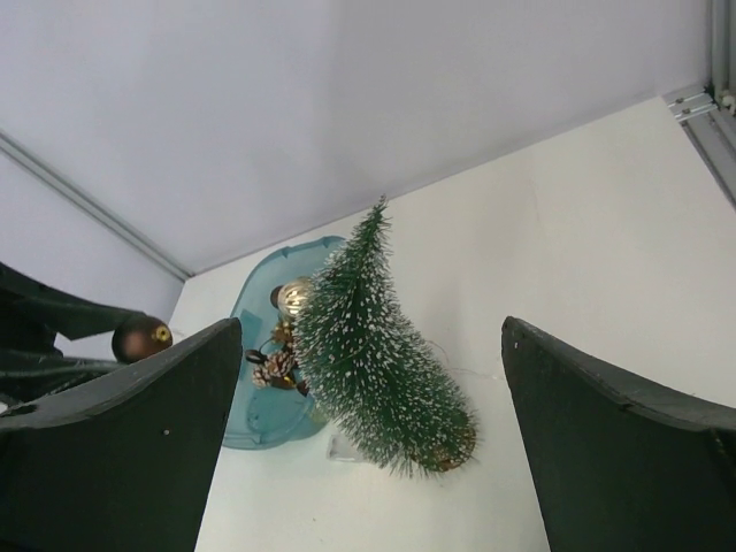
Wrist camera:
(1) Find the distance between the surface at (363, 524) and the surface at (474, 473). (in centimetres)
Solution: 15.4 centimetres
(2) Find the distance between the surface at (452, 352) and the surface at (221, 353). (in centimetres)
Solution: 53.0 centimetres
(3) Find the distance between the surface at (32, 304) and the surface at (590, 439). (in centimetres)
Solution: 41.8 centimetres
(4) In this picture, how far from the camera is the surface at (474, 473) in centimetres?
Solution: 52.0 centimetres
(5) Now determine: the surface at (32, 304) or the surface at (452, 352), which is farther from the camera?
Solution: the surface at (452, 352)
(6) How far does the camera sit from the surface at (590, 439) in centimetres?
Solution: 9.0 centimetres
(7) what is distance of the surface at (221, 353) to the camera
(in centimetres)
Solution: 13.2 centimetres
